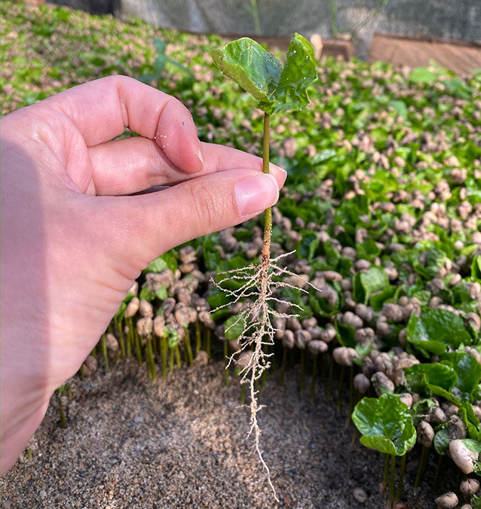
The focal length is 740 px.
How wide does the hand have to open to take the pair of green leaves at pixel column 270, row 73?
a: 1 cm
b: 3 cm
c: 2 cm
d: 4 cm
=> d
